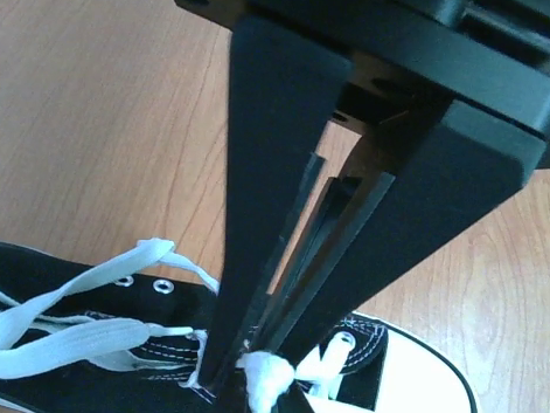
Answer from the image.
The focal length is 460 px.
Which way would a fan aimed from the shoe at the knot push the air, left or right as seen by the camera?
A: right
B: left

A

Always grabbing the rightmost remaining item in view, which of the knot or the shoe gets picked second?
A: the shoe
B: the knot

A

